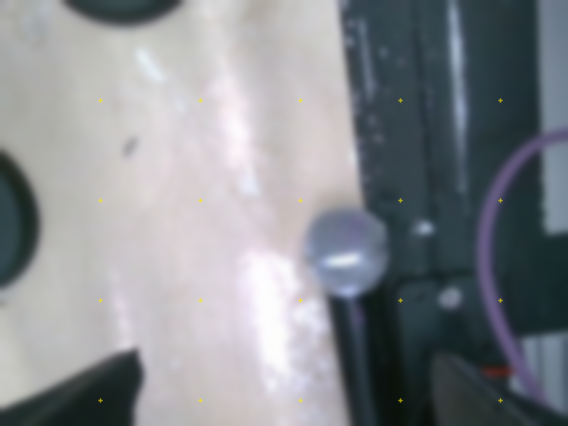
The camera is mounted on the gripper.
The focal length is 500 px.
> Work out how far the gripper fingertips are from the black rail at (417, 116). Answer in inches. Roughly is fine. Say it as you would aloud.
eight inches
